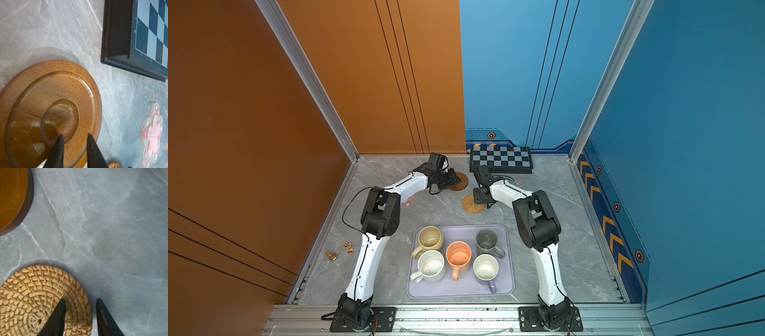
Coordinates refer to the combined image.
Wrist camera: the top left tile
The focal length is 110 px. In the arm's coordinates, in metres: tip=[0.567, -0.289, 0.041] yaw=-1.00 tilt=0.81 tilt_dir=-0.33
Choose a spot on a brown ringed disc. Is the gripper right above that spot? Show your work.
Brown ringed disc: at (42, 101)
Spot straight below the gripper: (69, 135)
Offset right in the image ≈ -0.027 m
Offset up in the image ≈ 0.034 m
Image right, in the arm's axes = (cos(yaw), sin(yaw)) = (cos(-1.00), sin(-1.00)) = (0.540, -0.841)
Image up, in the arm's axes = (-sin(yaw), cos(yaw)) = (0.841, 0.540)
Move = offset right × image right + offset up × image up = -0.027 × (0.540, -0.841) + 0.034 × (0.841, 0.540) = (0.014, 0.041) m
Target = tip + move = (0.567, -0.289) + (0.014, 0.041) = (0.581, -0.248) m
Length of the move = √(0.014² + 0.041²) = 0.043 m
Lined up (within 0.02 m)? 0.043 ≥ 0.02, so no
